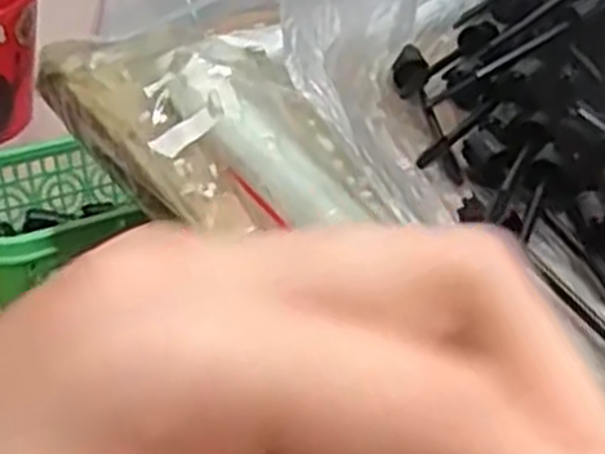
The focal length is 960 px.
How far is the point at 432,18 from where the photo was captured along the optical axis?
0.435 m

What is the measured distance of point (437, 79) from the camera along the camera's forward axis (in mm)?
394

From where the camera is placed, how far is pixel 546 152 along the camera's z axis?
0.335 metres

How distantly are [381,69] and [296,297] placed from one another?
0.262 metres

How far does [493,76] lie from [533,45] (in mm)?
25

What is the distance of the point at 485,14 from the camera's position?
1.402 ft

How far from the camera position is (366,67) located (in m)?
0.358

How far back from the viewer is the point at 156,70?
0.371m

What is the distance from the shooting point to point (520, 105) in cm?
37.0

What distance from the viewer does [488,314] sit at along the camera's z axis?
129 millimetres

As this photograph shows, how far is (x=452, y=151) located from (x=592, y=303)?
0.083m

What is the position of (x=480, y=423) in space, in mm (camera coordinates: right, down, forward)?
(20, 22, 109)

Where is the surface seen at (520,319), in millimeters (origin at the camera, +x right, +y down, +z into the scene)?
(29, 12, 129)

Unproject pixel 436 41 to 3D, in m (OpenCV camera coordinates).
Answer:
(0.060, -0.083, 0.430)

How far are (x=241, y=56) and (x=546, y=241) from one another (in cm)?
14.4

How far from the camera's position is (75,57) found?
15.54 inches
